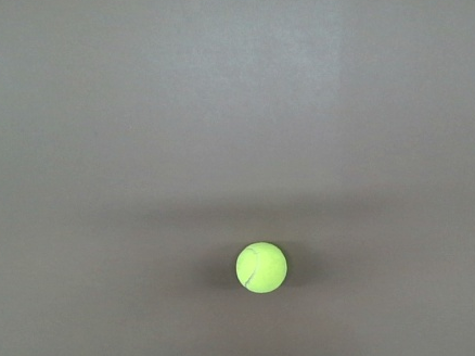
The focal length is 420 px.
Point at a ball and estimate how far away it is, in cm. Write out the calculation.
Pixel: (261, 266)
Edges: (235, 268), (287, 268)
Size in the image = 287 - 235 = 52 px
Actual size: about 6.4 cm
Distance from the camera = focal length * actual size / size in the image = 420 * 6.4 / 52 = 51.7 cm
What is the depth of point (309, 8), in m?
0.514
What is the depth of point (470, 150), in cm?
55.3
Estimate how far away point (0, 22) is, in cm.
51.6
